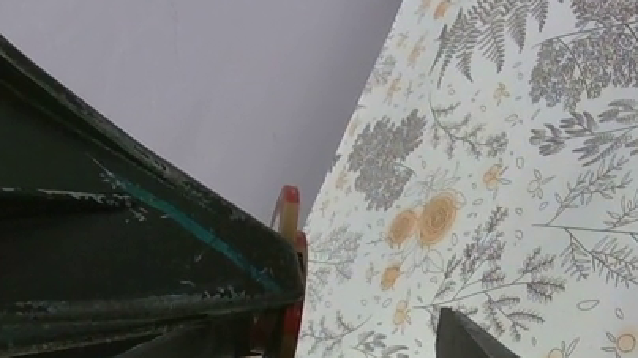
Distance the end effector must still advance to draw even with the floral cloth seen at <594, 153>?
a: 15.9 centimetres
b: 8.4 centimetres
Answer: a
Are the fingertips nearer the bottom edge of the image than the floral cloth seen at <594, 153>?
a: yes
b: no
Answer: a
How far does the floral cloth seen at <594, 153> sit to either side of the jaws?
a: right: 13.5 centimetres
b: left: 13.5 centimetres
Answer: a
